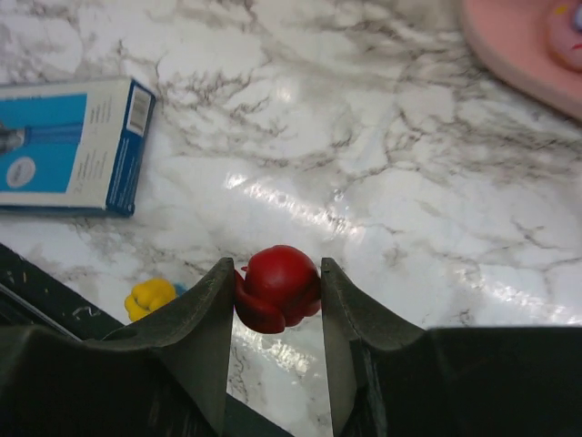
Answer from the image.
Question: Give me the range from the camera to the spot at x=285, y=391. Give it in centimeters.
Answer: 24.9

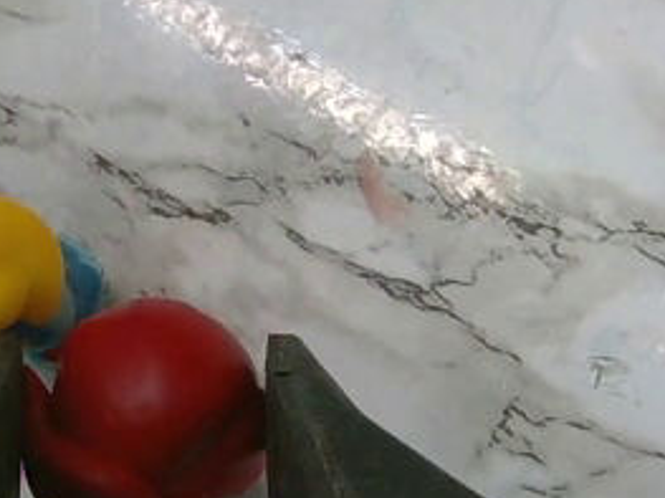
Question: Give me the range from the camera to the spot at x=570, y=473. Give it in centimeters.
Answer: 17.4

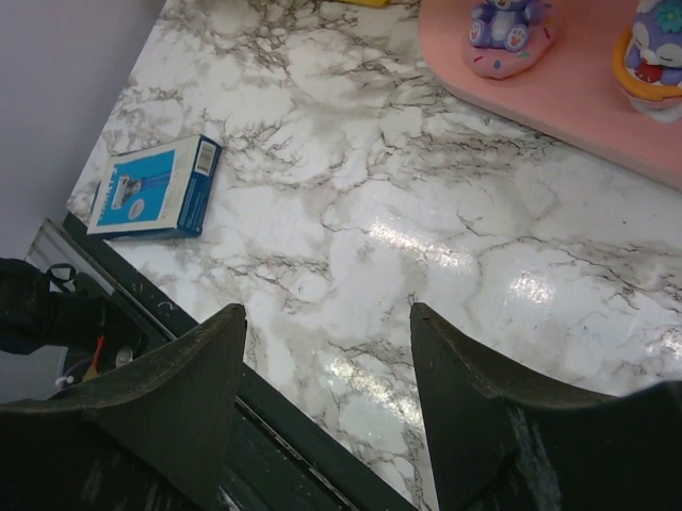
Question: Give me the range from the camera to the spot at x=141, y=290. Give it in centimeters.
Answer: 50.9

